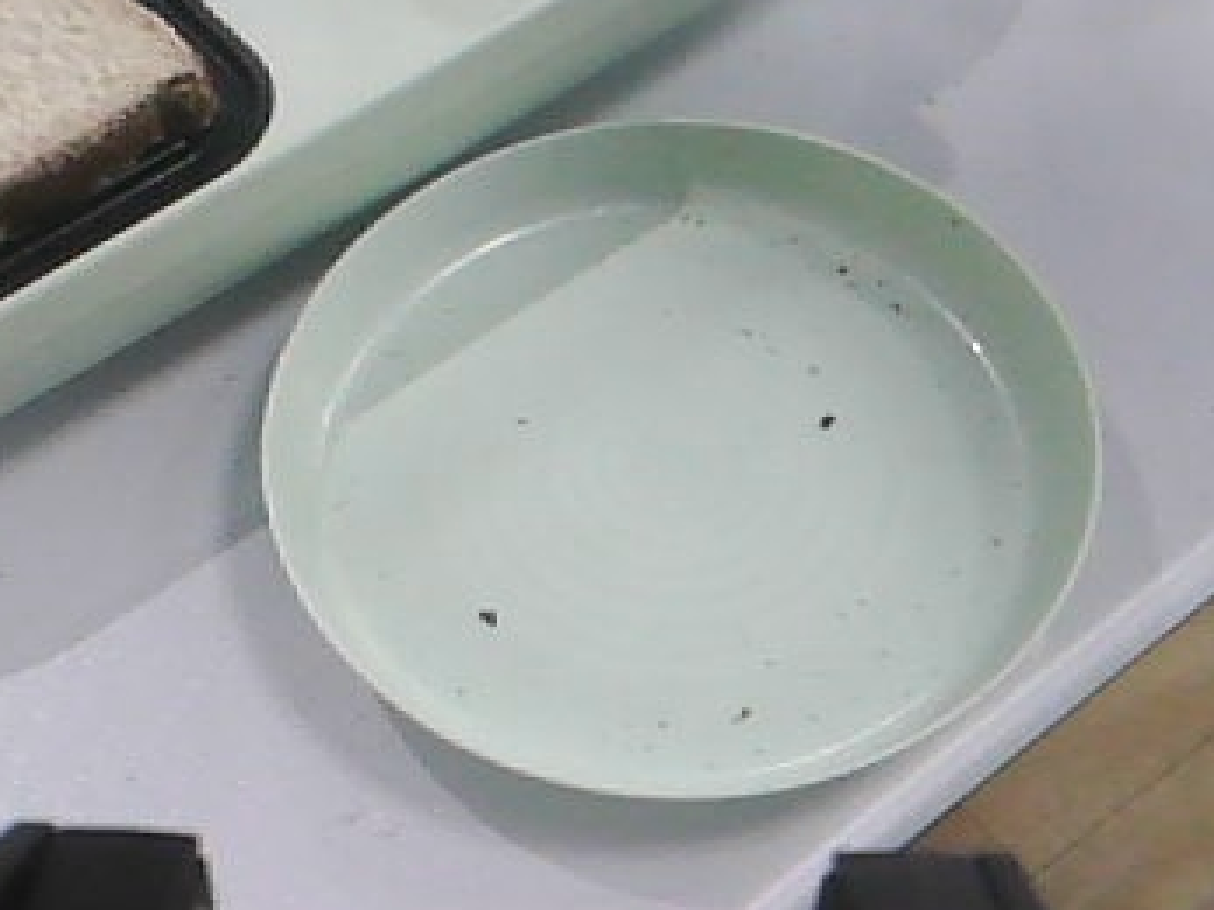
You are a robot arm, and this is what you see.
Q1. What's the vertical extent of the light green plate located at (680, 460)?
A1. 1.8 cm

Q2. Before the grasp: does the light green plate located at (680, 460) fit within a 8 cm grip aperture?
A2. No

